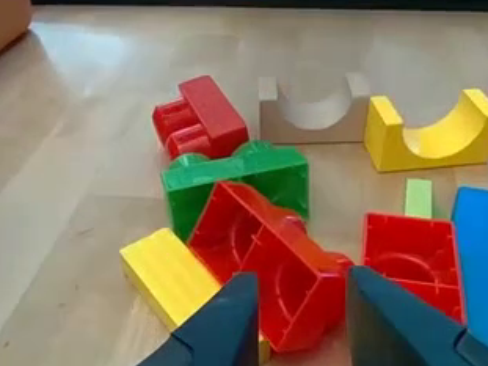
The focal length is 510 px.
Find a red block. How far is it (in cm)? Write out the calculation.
Pixel: (201, 128)
Opposite edges: (166, 148), (228, 102)
Span in pixels = sqrt((228 - 166)^2 + (148 - 102)^2) = 77 px
True span ≈ 4.0 cm
Distance from the camera = focal length * true span / span in pixels = 510 * 4.0 / 77 = 26.5 cm
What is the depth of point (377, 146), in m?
0.264
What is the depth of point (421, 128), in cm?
29.8
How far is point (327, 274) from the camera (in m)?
0.161
